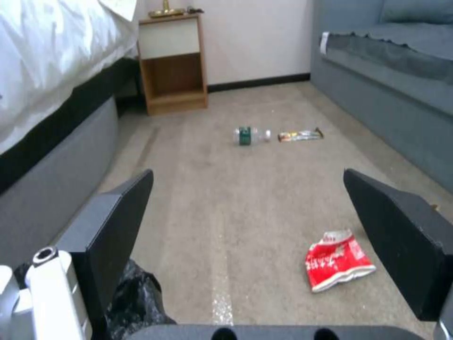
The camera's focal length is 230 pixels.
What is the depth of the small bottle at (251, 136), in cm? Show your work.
True size ≈ 17.2 cm
Edge pixels: (233, 136), (270, 136)
Size in the image = 270 - 233 = 37 px
Depth = focal length × true size / size in the image = 230 × 17.2 / 37 = 106.9 cm
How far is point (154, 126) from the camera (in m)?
1.372
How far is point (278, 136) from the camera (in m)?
1.109
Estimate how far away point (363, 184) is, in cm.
11.5
